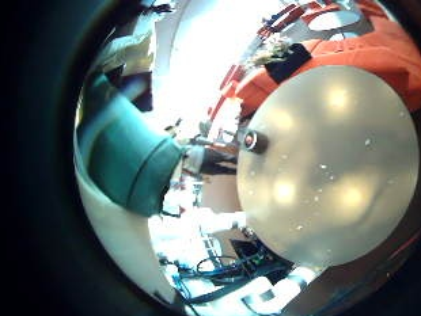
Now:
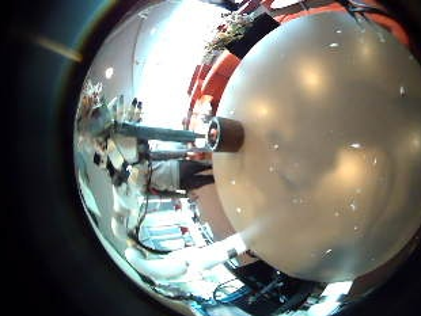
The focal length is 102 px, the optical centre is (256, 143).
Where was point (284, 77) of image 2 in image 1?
[300, 118]
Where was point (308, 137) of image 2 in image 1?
[303, 157]
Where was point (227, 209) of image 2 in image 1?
[241, 193]
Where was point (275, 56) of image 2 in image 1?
[299, 99]
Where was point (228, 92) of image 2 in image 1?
[262, 111]
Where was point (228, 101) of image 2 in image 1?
[261, 118]
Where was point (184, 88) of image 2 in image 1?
[216, 83]
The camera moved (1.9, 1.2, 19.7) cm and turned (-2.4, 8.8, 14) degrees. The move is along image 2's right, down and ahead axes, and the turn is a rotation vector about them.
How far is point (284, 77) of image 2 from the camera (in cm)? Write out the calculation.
Same point in image 1: (300, 118)
Lens distortion: too large to triangulate
Estimated depth: about 23.6 cm
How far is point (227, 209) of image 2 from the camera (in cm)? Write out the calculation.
Same point in image 1: (241, 193)
Lens distortion: too large to triangulate
Estimated depth: about 39.1 cm
